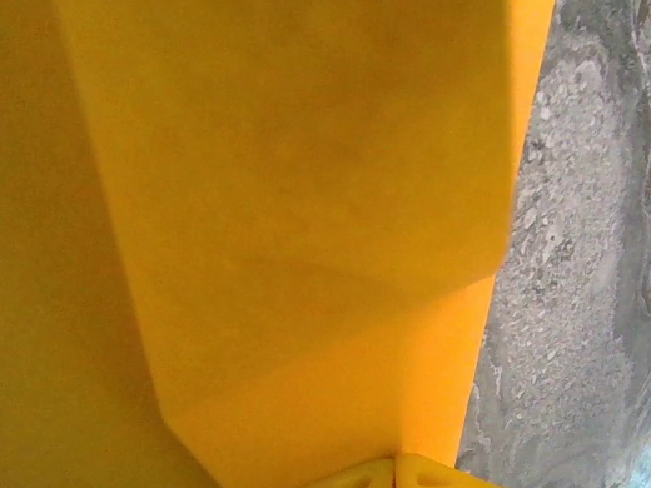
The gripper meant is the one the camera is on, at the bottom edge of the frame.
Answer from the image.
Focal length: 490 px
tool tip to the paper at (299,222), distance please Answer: approximately 56 mm
